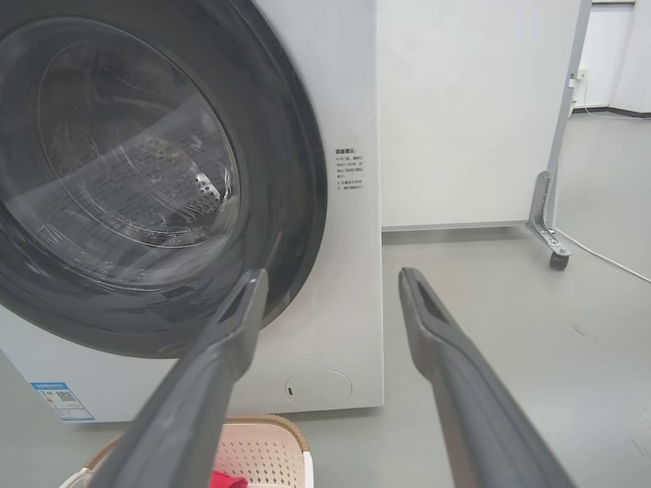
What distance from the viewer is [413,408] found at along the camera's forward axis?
1.963 ft

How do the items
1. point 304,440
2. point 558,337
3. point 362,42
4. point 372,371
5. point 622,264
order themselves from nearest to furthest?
point 362,42 → point 304,440 → point 372,371 → point 558,337 → point 622,264

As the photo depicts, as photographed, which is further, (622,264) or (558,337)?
(622,264)

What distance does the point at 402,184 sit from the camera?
1.027 m

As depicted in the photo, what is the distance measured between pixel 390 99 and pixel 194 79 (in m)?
0.697

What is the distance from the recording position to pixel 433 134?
950 mm

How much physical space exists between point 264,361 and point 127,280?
0.753 feet

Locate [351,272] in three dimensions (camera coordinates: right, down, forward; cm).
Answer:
(3.6, 3.7, 44.6)

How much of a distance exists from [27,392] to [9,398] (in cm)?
3.7

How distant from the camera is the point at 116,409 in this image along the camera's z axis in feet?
1.920

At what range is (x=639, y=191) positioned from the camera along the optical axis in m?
1.304

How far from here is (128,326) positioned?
47.5 centimetres

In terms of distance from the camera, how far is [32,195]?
17.14 inches

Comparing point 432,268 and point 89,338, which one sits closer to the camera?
point 89,338

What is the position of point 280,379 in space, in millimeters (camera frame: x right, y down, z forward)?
(-74, 224, 541)

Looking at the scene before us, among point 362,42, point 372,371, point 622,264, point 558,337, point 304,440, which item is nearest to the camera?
point 362,42

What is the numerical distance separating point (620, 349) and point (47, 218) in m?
1.039

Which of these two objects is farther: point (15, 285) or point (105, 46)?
point (15, 285)

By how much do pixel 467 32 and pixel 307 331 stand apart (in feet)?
2.734

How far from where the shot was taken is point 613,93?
259.6 cm

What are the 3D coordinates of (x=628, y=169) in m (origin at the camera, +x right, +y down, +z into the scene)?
(1.519, -0.382, 1.562)

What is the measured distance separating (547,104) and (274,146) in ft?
2.895

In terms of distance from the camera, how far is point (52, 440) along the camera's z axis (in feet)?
2.026
